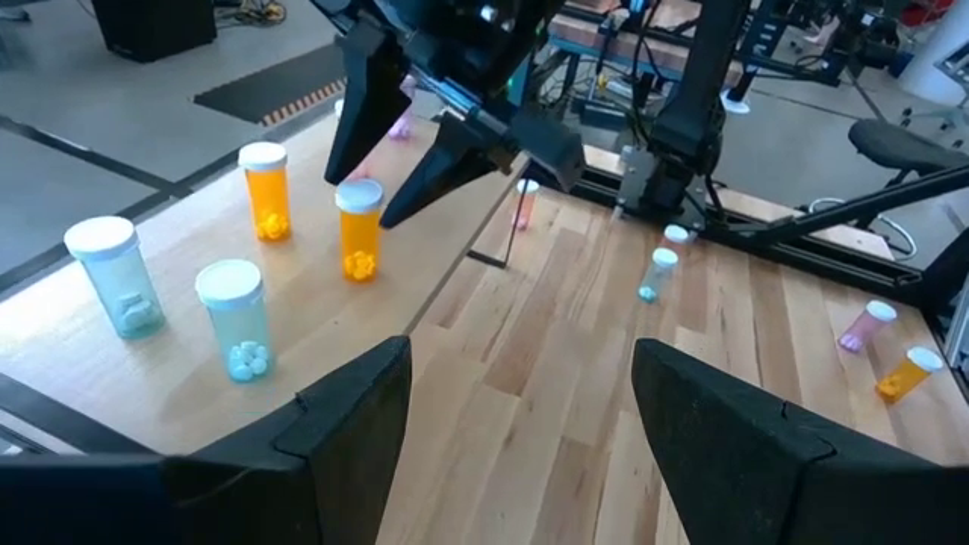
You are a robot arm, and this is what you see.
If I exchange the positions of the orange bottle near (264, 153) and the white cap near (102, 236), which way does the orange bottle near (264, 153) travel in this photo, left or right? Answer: Left
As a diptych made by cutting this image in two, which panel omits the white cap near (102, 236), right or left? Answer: Right
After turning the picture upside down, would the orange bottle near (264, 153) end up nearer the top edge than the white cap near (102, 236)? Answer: No
